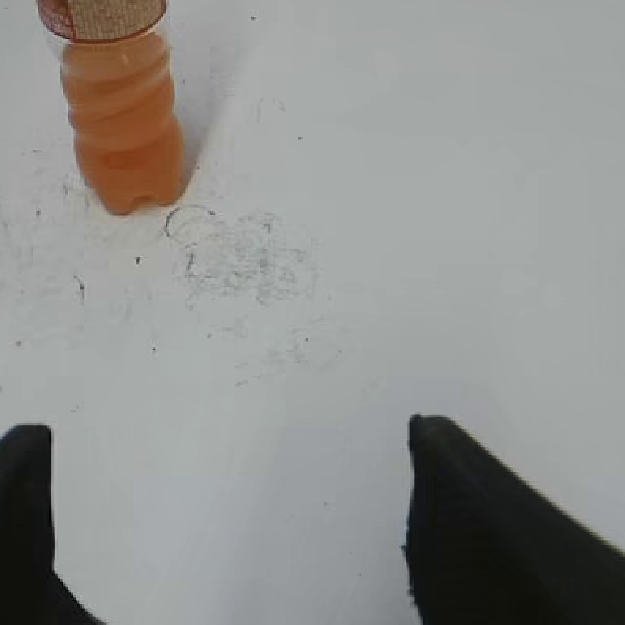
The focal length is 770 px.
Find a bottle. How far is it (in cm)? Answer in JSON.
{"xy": [103, 18], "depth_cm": 32.2}
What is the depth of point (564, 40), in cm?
51.4
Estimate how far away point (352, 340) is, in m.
0.39
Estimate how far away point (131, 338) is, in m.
0.39
